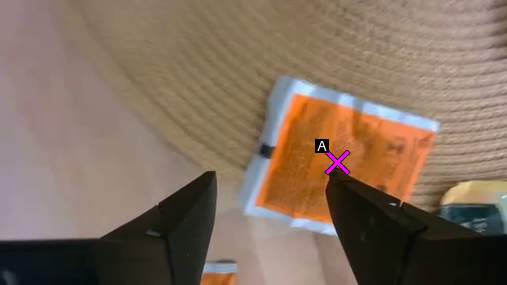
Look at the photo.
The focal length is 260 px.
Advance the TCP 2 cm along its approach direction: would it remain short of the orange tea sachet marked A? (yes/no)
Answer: No
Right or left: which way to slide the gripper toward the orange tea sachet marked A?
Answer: right
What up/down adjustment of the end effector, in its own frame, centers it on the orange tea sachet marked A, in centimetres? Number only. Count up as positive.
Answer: +0.5
